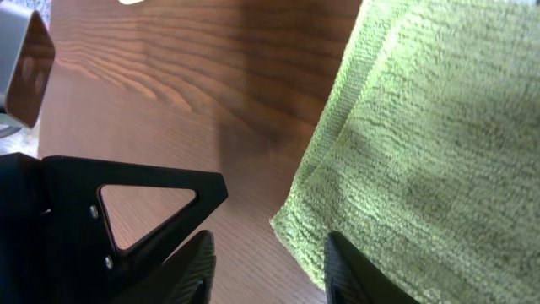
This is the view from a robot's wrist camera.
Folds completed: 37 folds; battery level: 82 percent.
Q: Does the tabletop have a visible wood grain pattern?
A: Yes, the tabletop has a visible wood grain pattern.
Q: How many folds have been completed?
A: 37 folds have been completed.
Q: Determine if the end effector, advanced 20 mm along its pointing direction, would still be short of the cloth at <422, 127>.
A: Yes
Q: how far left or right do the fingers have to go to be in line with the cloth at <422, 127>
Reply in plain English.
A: 65 mm to the right to line up with the cloth at <422, 127>.
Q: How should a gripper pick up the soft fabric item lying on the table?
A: Pinch a corner and lift gently.
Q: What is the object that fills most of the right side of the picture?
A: It is a green cloth with stitched edges.
